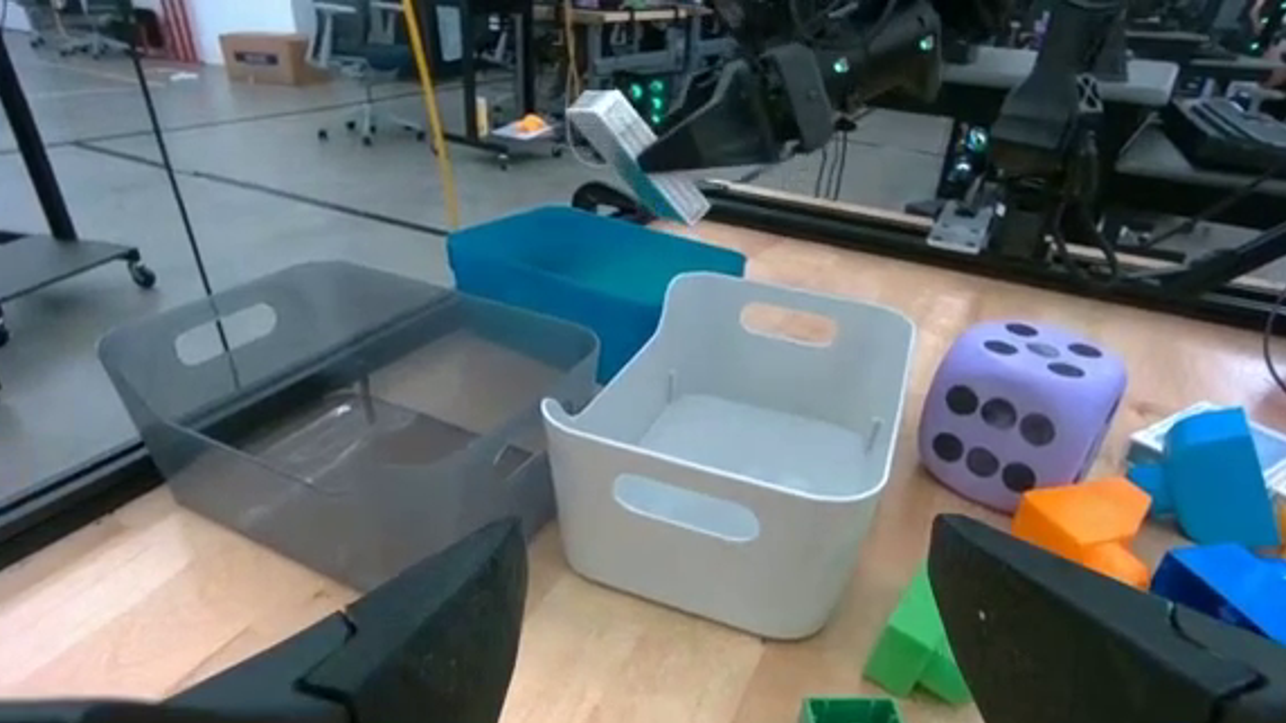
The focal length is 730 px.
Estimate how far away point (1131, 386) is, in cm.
52.5
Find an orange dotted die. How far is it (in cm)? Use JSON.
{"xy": [1079, 519], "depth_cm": 33.2}
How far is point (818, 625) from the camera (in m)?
0.302
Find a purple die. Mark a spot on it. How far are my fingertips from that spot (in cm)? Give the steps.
Where the fingertips would meet: pixel (724, 540), depth ≈ 11.0 cm
Purple die: pixel (1028, 384), depth ≈ 34.7 cm
Forward = object depth - fingertip depth = 34.7 - 11.0 = 23.7 cm
Right of the fingertips ≈ 16.7 cm
Down from the fingertips ≈ -3.3 cm
Straight-line distance = sqrt(forward^2 + right^2 + down^2) = sqrt(23.7^2 + 16.7^2 + (-3.3)^2) = 29.2 cm
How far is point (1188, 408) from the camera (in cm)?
49.9
